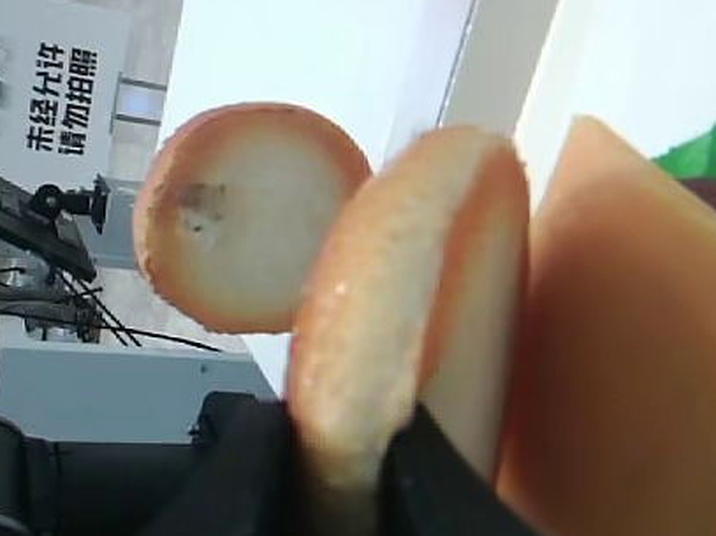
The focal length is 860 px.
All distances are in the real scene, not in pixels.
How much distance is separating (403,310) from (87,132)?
2.731m

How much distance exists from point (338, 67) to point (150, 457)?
22.7cm

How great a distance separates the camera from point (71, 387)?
894mm

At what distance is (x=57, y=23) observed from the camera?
2.571m

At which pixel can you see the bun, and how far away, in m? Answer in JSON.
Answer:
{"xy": [401, 341], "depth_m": 0.109}

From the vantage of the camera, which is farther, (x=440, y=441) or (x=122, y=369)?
(x=122, y=369)

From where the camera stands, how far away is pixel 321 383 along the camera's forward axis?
0.108 m

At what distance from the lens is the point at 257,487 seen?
9.2 centimetres

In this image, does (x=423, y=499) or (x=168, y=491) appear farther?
(x=168, y=491)

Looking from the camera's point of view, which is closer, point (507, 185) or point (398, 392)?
point (398, 392)

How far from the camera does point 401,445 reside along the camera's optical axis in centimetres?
10.3

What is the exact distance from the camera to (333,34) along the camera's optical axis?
0.430 meters

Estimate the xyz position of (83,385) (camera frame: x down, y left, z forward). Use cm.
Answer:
(12.5, 29.0, 90.0)

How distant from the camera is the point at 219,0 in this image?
23.33 inches

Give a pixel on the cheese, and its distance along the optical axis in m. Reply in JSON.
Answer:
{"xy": [646, 450], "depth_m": 0.130}

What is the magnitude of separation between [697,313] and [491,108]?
0.160 m

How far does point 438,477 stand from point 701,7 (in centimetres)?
17.4

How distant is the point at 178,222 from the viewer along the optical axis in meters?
0.313

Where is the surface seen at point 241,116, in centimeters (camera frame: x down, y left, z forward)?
(-5.5, 4.2, 31.2)
